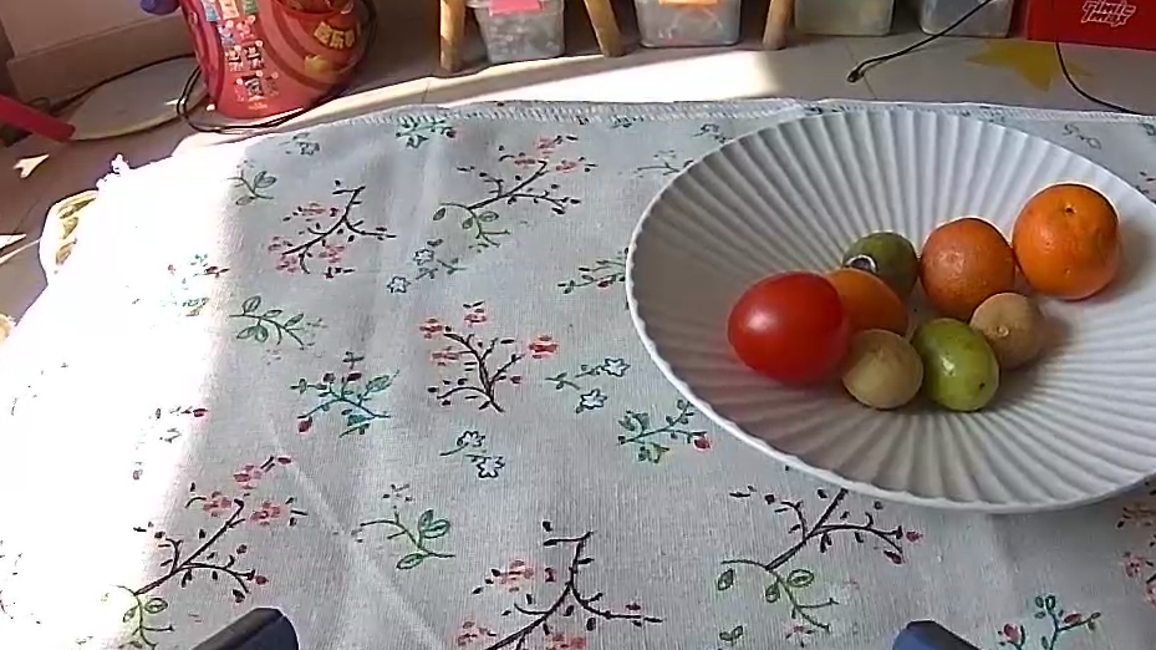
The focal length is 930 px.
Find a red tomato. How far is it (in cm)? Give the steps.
Position in the image: (793, 325)
Edge pixels: (727, 328), (850, 328)
Size in pixels = 850 − 727 = 123 px
Actual size ≈ 3.7 cm
Distance = focal length × actual size / size in pixels = 930 × 3.7 / 123 = 28.0 cm
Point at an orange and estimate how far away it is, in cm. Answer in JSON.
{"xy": [1069, 229], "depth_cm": 28.6}
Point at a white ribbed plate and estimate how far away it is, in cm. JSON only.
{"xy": [1131, 381], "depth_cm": 26.8}
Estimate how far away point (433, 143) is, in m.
0.420
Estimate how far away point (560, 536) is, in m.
0.276
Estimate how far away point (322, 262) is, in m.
0.381
